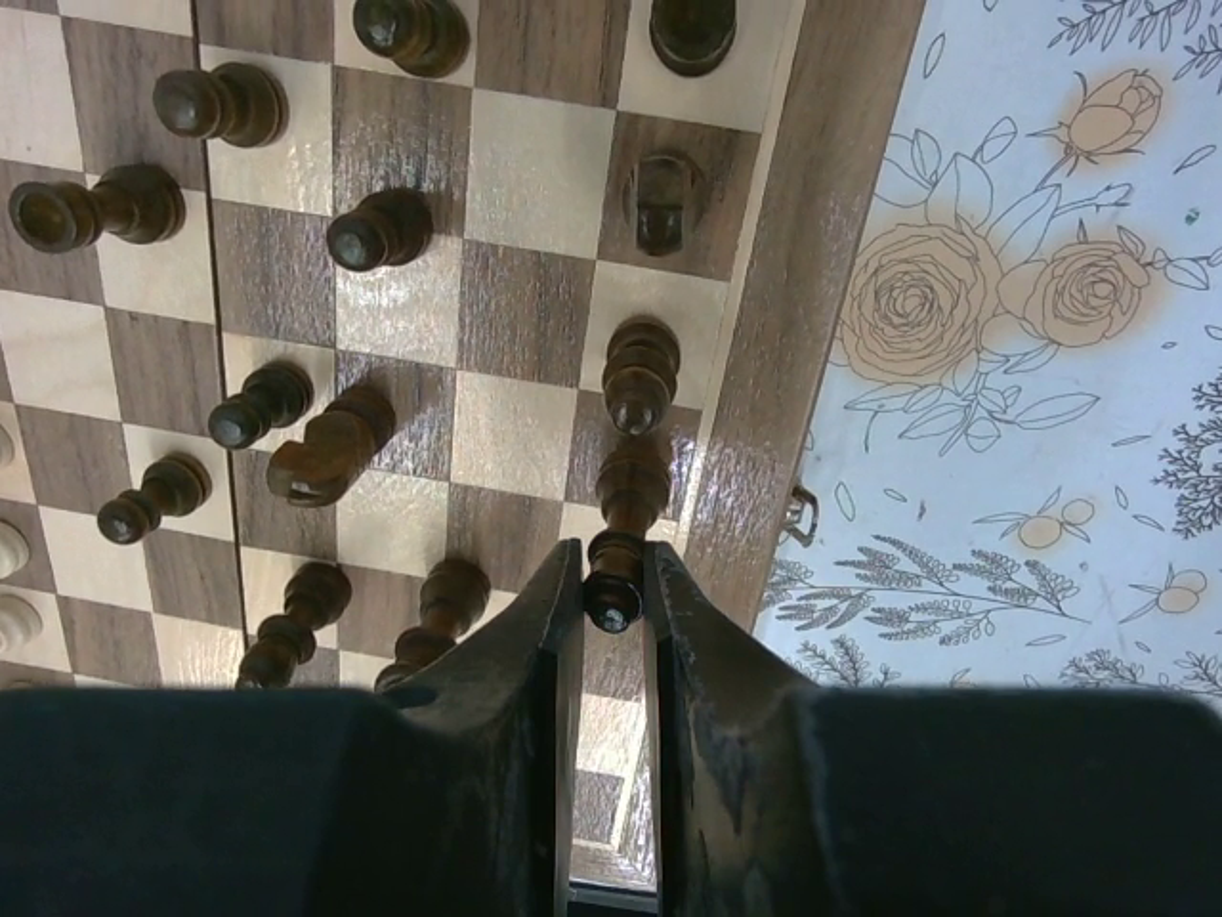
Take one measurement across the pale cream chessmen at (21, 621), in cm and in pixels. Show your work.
Real size: about 1.4 cm
Opposite edges: (21, 598), (21, 646)
Size in the image = 646 - 598 = 48 px
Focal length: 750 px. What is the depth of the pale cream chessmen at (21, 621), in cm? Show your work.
Distance from the camera = focal length * real size / size in the image = 750 * 1.4 / 48 = 21.9 cm
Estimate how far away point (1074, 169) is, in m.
0.171
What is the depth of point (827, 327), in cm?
16.7
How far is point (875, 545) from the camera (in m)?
0.216
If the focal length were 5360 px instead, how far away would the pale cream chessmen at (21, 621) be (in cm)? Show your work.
Distance from the camera = focal length * real size / size in the image = 5360 * 1.4 / 48 = 156.3 cm
